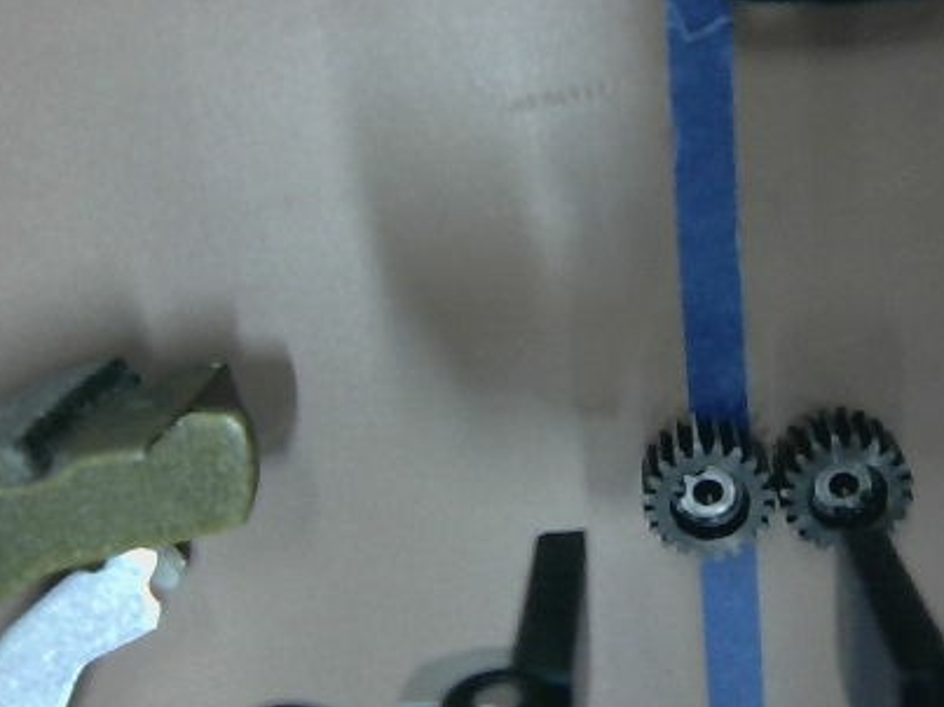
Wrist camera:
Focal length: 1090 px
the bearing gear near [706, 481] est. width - 2.1 centimetres.
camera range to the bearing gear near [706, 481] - 18.0 centimetres.
